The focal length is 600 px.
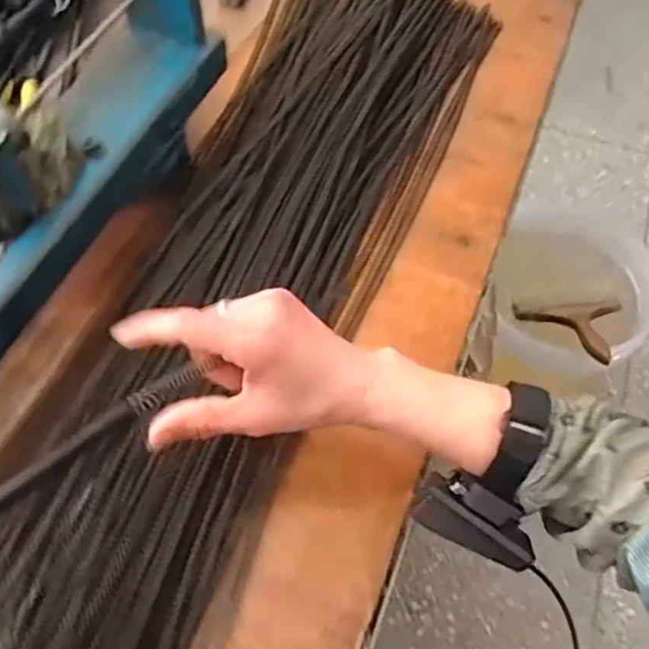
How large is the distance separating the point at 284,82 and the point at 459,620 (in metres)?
0.861

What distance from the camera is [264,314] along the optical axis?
32.3 centimetres

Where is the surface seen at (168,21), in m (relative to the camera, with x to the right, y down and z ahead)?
(-0.128, -0.247, 0.496)

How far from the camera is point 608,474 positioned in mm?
315

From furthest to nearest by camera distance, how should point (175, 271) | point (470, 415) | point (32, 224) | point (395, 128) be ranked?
point (395, 128) → point (175, 271) → point (32, 224) → point (470, 415)

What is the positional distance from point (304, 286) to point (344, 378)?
0.495ft

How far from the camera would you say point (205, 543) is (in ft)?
1.254

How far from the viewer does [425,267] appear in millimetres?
516

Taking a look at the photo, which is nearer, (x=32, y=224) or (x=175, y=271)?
(x=32, y=224)

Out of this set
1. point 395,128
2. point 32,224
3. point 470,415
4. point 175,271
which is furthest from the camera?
point 395,128

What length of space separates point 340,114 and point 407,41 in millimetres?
134

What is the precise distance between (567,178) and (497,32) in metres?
1.008

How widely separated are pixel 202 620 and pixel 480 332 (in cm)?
65.3

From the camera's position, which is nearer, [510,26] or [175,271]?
[175,271]

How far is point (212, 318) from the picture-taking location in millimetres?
319

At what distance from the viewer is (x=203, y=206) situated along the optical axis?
1.730 ft

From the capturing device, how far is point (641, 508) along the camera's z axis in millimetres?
309

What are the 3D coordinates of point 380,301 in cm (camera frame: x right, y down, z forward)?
(4.5, -1.8, 49.4)

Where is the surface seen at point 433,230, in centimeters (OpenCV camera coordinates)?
(9.6, -8.3, 53.6)

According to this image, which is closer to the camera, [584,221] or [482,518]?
[482,518]

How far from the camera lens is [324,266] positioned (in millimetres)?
492

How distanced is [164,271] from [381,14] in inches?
13.90

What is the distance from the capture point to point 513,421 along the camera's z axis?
0.339 metres
